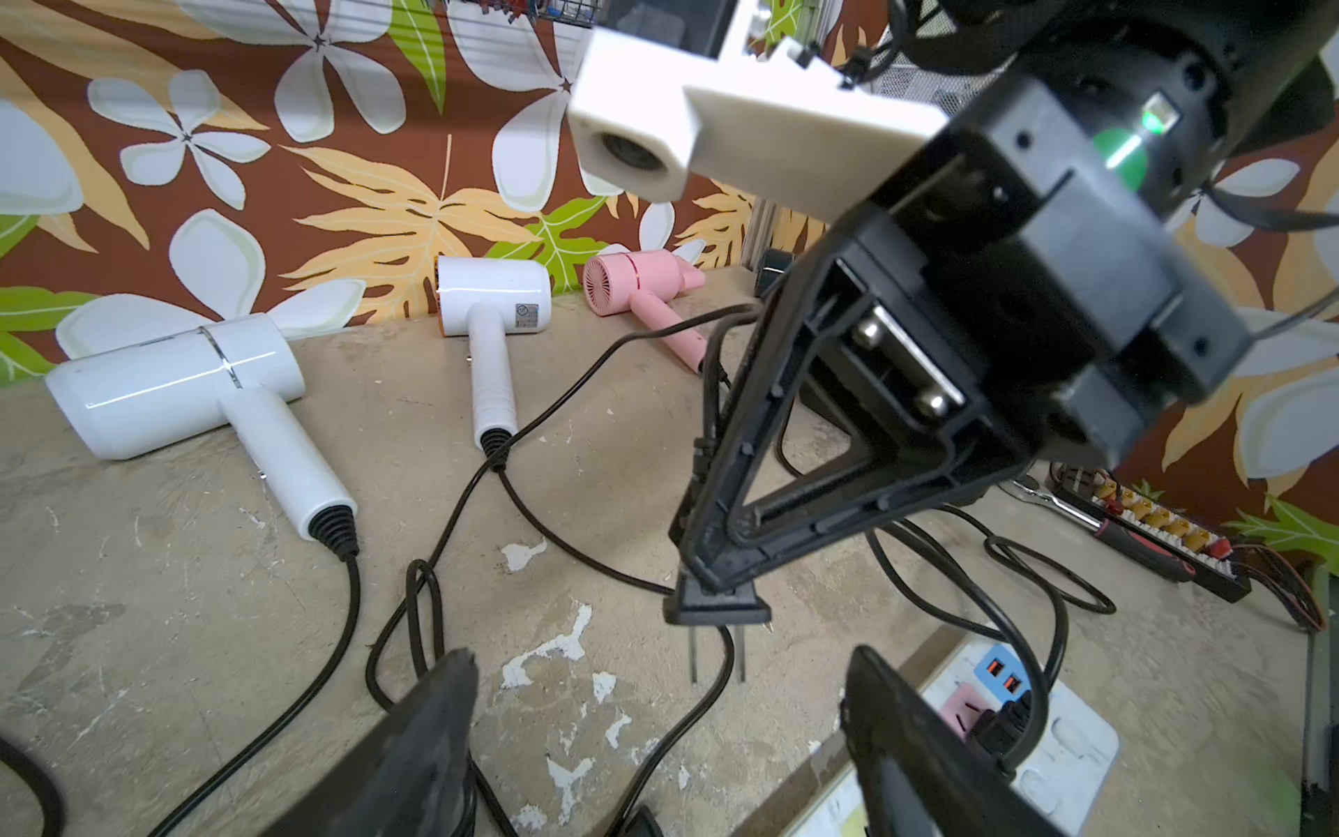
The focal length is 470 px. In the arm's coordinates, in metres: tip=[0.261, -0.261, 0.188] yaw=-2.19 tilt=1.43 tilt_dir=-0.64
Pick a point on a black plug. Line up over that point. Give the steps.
Black plug: at (719, 607)
Spot straight below the gripper: below the image
Gap right in the image: about 0.016 m
Gap up in the image: about 0.024 m
Image right, in the arm's axes = (cos(yaw), sin(yaw)) = (cos(-2.19), sin(-2.19)) = (-0.580, -0.814)
Image up, in the arm's axes = (-sin(yaw), cos(yaw)) = (0.814, -0.580)
Move = gap right * image right + gap up * image up = 0.016 * (-0.580, -0.814) + 0.024 * (0.814, -0.580) = (0.010, -0.027) m
New position = tip + move = (0.261, -0.261) + (0.010, -0.027) = (0.271, -0.288) m
Distance to move = sqrt(0.010^2 + (-0.027)^2) = 0.029 m
Lined up to begin with (within 0.02 m)? 0.029 >= 0.02, so no
